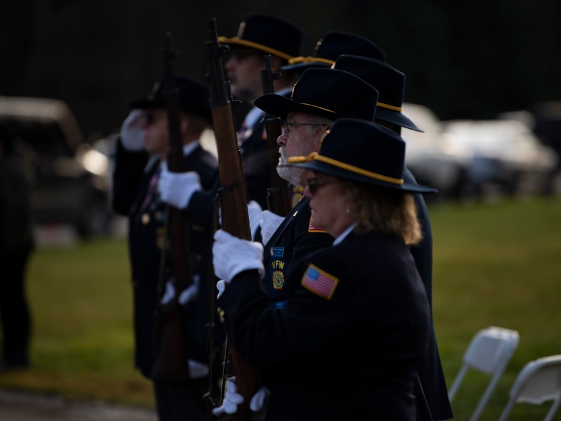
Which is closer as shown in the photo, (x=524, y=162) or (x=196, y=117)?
(x=196, y=117)

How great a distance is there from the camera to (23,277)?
17.4 meters

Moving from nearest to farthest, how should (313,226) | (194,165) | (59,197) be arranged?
1. (313,226)
2. (194,165)
3. (59,197)

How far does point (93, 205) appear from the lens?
3604cm

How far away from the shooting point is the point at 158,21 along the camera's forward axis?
2439 inches

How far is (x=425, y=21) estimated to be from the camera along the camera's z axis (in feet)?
241

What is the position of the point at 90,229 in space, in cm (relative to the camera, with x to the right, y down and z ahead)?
(-355, 35, 3579)

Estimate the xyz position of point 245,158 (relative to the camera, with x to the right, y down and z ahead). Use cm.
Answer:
(-18, -26, 963)

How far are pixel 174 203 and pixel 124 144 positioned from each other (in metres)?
1.59

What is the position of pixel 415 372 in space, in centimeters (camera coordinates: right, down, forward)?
(41, 49, 584)

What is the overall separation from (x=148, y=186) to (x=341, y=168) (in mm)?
5326

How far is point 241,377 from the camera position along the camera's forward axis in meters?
6.16

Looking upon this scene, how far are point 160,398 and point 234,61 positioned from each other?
180 cm

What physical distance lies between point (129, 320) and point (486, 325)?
4722 mm

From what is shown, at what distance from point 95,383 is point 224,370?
31.3 feet

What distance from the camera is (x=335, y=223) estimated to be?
577 cm

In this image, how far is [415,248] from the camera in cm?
736

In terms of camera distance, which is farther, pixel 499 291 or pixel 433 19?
pixel 433 19

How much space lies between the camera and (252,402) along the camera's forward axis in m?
6.14

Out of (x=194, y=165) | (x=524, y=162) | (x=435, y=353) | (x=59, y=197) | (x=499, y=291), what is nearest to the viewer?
(x=435, y=353)

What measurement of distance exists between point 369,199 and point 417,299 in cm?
33

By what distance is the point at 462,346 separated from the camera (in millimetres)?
16339

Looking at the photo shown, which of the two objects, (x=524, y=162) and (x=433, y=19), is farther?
(x=433, y=19)
